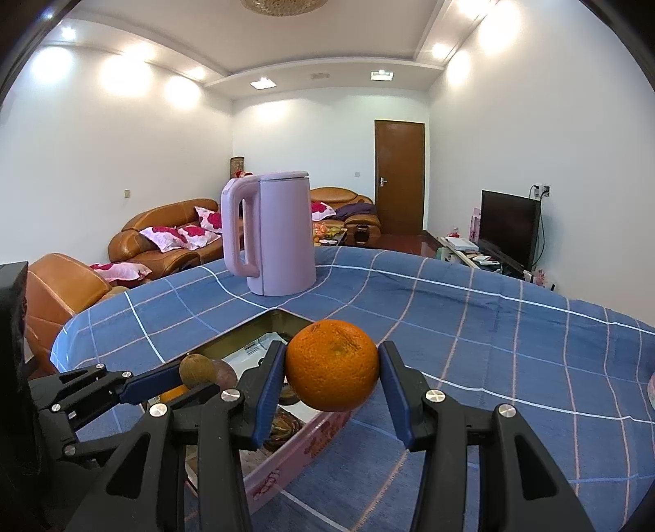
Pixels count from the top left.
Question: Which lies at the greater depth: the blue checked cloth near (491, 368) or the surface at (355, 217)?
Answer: the surface at (355, 217)

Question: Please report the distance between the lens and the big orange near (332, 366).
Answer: 0.10m

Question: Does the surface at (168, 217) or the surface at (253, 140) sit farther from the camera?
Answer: the surface at (253, 140)

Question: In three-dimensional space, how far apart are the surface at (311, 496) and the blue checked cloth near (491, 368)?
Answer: 0.24m

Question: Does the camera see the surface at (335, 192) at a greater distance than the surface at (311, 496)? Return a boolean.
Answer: true

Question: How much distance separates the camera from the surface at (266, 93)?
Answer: 3.53m

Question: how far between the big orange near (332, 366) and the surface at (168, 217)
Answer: 2.94m

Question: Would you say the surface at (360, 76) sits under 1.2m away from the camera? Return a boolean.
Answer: false

